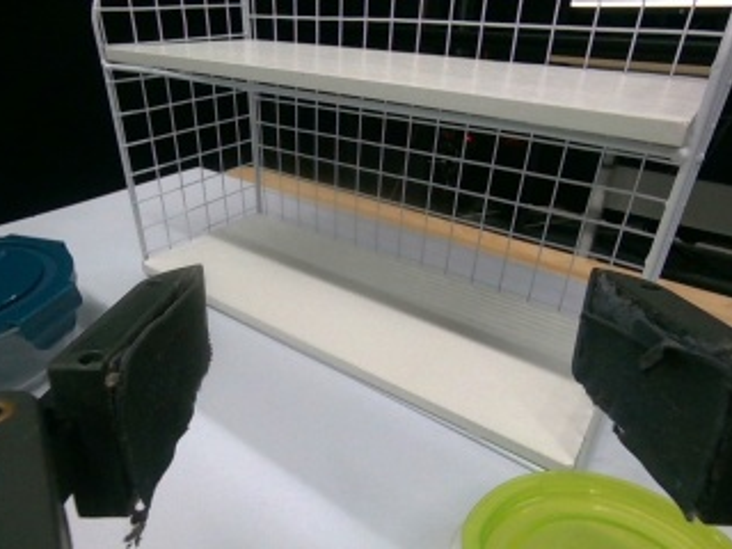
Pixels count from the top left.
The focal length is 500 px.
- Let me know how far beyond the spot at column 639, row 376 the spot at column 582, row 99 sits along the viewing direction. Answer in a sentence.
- Behind the spot at column 639, row 376, at a greater camera distance, sits the spot at column 582, row 99, by 13.8 centimeters.
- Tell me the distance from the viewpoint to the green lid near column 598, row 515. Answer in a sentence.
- The photo places the green lid near column 598, row 515 at a depth of 20.1 centimeters.
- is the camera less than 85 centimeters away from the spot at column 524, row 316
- Yep
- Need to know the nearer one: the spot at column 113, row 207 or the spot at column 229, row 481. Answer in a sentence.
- Looking at the spot at column 113, row 207 and the spot at column 229, row 481, the camera sits closer to the spot at column 229, row 481.
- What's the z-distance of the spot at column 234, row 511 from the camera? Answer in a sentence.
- The distance from the camera to the spot at column 234, row 511 is 25.5 centimeters.
